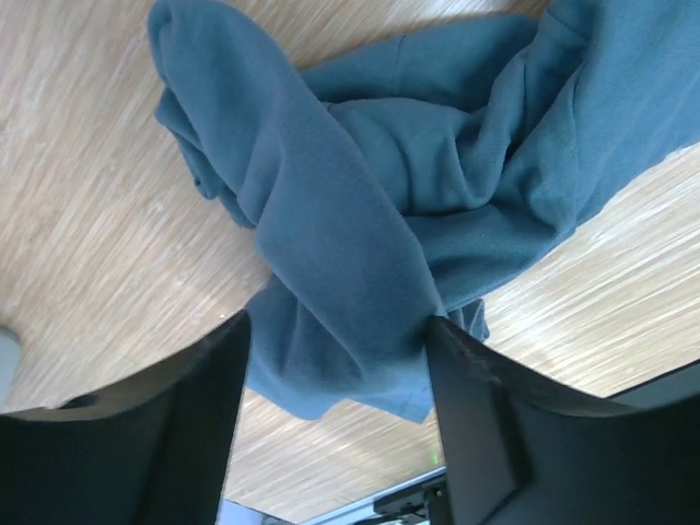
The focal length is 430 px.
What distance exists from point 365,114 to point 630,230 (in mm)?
189

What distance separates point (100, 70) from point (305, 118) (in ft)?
0.461

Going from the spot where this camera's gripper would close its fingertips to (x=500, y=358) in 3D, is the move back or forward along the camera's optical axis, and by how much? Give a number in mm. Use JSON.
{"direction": "back", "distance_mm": 51}

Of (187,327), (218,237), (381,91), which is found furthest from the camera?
(187,327)

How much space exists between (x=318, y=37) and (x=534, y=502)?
199mm

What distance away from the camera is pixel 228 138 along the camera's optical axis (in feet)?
0.570

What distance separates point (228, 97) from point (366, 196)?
73 mm

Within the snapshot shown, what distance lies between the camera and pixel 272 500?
1.751 feet

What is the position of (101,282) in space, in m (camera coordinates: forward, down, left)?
(0.302, 0.013, 0.177)

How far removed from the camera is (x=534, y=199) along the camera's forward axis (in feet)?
0.556

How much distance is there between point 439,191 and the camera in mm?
188

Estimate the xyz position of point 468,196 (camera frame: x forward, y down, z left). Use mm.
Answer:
(181, -29, -50)

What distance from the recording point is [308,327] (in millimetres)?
164

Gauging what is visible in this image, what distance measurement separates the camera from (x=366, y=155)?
18.7 cm

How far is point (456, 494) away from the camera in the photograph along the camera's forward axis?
0.110 metres

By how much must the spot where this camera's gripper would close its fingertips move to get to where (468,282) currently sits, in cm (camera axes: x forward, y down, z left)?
(3.2, -1.1, -5.3)

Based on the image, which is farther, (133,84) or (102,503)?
(133,84)

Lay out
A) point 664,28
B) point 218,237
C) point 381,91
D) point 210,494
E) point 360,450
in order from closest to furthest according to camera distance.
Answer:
1. point 210,494
2. point 664,28
3. point 381,91
4. point 218,237
5. point 360,450

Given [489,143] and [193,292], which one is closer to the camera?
[489,143]

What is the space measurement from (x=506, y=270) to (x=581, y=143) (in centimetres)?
5.5

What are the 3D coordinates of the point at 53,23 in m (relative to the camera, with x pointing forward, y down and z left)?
(0.197, -0.112, 0.138)

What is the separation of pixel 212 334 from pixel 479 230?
0.381 ft

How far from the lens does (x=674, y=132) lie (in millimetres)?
189

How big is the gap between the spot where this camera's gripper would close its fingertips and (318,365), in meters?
0.023

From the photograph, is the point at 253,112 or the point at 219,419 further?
the point at 253,112

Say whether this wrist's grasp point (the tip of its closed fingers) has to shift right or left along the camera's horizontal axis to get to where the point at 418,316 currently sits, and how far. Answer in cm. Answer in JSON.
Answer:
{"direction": "right", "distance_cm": 2.5}

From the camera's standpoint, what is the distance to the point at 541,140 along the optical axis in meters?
0.160
